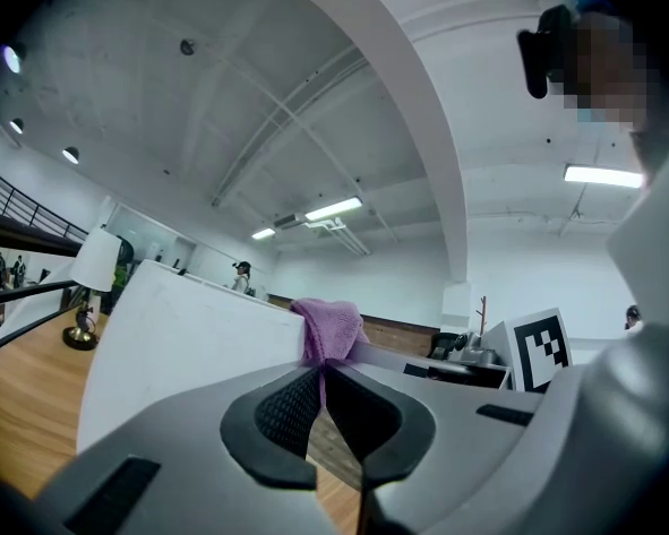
Q: Depth of the surface at x=215, y=169 from the viewer (m)? Just the number.
A: 3.29
Q: What's the depth to the surface at x=451, y=203 (m)? Just the number.
A: 1.17
Q: Is the camera closer to the surface at x=377, y=229 than to the surface at x=334, y=273? Return a boolean.
A: true
Q: Estimate the distance that separates the surface at x=451, y=203 and the surface at x=377, y=229. In m, please. Just the number.
A: 2.48
Q: Which is closest to the camera between the surface at x=301, y=288 and the surface at x=335, y=232?
A: surface at x=335, y=232
Q: distance from the surface at x=215, y=169 to the surface at x=286, y=130 (m)? Just the number.
A: 2.52
Q: Judging from the image, how far is the surface at x=301, y=288 from the surface at x=335, y=232 (m)? Just the number.
A: 2.20
